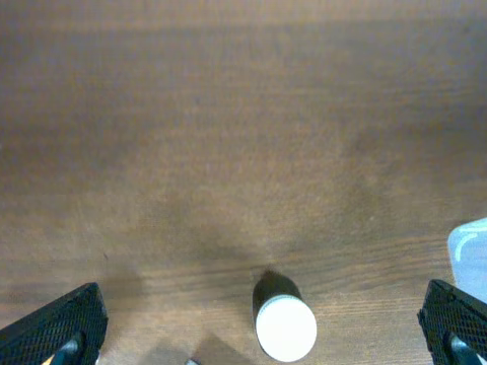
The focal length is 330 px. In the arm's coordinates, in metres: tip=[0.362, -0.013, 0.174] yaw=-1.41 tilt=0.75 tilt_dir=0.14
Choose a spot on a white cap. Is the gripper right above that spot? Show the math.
White cap: pixel (284, 323)
Going straight down, the gripper lands at: (261, 289)
Offset right in the image ~ 0.011 m
Offset up in the image ~ -0.015 m
Image right, in the arm's axes = (cos(yaw), sin(yaw)) = (cos(-1.41), sin(-1.41)) = (0.160, -0.987)
Image up, in the arm's axes = (-sin(yaw), cos(yaw)) = (0.987, 0.160)
Move = offset right * image right + offset up * image up = 0.011 * (0.160, -0.987) + (-0.015) * (0.987, 0.160) = (-0.013, -0.013) m
New position = tip + move = (0.362, -0.013) + (-0.013, -0.013) = (0.349, -0.026) m
Length of the move = sqrt((-0.013)**2 + (-0.013)**2) = 0.018 m
Lined up (within 0.02 m)? 0.018 < 0.02, so yes
